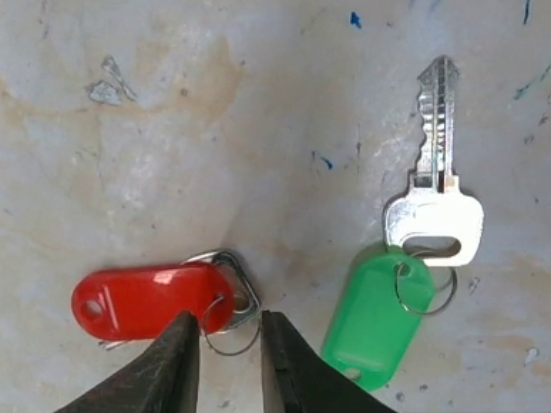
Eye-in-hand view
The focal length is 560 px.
Q: If a reach ended at the green key located at 370,331 instead of the red key located at 121,305, which way must the arm go to fix it, right or left? Format: JSON
A: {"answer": "left"}
Q: On a slide of this picture viewed from its printed side, which way from the green key located at 370,331 is the red key located at 121,305, left or right? Format: JSON
A: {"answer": "left"}
